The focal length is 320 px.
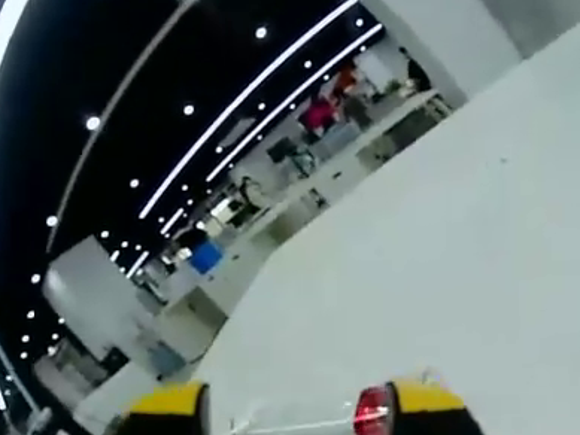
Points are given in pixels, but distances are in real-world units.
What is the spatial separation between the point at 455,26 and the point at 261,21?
94.83 inches

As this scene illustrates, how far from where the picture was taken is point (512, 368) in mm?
140

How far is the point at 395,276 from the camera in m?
0.357

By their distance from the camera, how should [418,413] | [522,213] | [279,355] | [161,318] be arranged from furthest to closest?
[161,318], [279,355], [522,213], [418,413]

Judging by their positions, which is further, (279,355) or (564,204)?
(279,355)

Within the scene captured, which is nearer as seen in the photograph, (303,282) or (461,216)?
(461,216)

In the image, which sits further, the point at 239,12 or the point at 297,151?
the point at 297,151

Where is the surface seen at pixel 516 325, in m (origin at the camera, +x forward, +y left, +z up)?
(0.164, -0.156, -0.070)

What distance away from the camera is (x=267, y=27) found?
3.581 metres

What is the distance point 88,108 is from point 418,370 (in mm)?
3393

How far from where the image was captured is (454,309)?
0.232 metres

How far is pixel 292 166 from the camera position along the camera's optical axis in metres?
5.592

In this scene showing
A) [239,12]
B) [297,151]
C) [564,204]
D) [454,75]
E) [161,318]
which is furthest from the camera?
[297,151]

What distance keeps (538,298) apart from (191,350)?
12.739 feet

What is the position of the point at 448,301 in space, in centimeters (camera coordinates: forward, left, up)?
(24.5, -14.0, -7.2)

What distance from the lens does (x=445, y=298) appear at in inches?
9.91

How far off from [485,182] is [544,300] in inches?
9.76

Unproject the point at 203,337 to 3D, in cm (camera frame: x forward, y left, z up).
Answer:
(355.0, 107.9, -146.1)

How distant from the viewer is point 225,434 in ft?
0.839

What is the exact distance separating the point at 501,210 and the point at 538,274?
12.5 cm

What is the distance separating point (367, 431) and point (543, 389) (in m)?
0.109

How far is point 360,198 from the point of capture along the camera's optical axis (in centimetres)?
82.3

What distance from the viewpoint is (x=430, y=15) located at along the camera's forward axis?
1.913 meters
